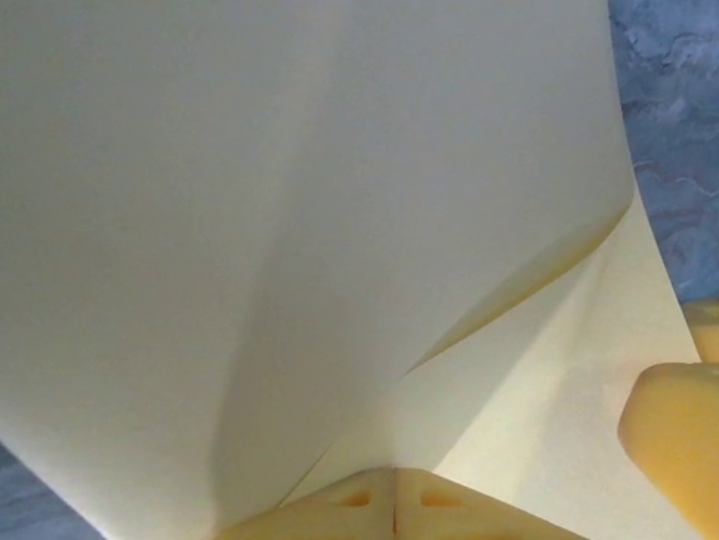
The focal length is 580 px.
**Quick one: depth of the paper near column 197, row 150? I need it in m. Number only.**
0.06

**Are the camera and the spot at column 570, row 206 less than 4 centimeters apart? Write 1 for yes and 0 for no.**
0

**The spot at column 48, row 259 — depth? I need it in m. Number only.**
0.06

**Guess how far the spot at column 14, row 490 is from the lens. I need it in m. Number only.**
0.06

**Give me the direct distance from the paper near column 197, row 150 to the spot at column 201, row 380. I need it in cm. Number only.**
3

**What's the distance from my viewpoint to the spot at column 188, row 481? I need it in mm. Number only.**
71

